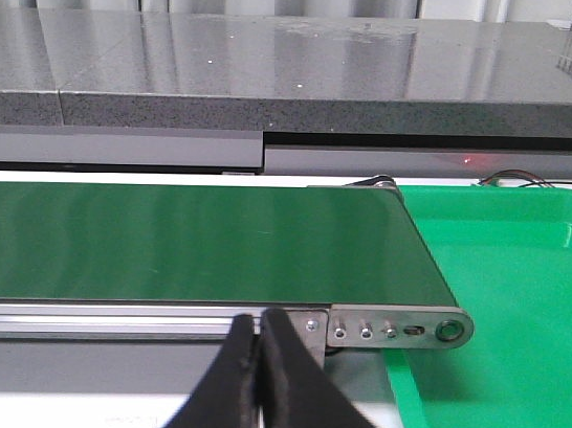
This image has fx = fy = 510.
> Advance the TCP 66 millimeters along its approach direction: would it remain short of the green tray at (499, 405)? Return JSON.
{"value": true}
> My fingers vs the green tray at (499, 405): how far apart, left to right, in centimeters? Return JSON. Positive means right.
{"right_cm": 14.4}
